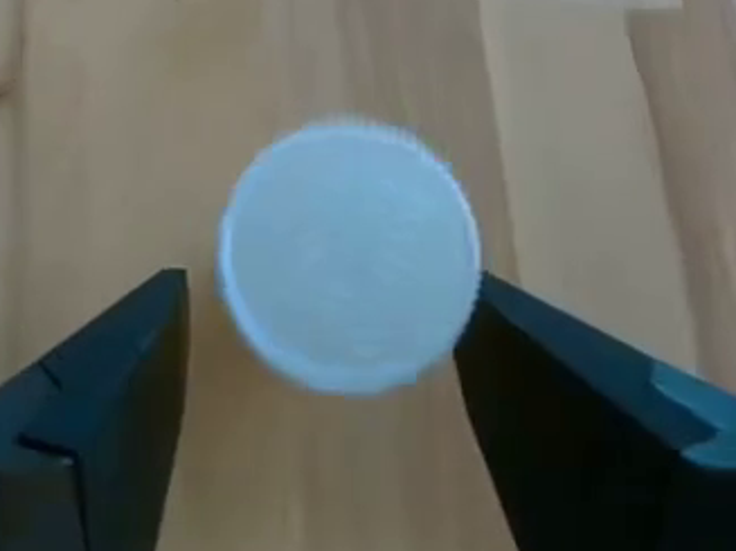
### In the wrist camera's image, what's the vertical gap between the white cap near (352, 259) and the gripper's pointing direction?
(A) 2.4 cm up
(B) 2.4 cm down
A

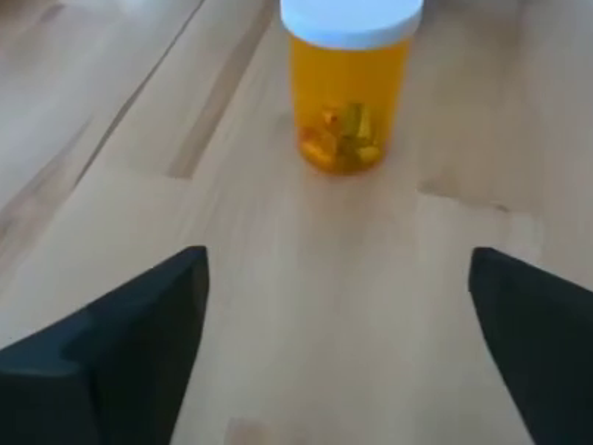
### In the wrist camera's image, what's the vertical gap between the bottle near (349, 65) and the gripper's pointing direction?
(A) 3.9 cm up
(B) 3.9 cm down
A

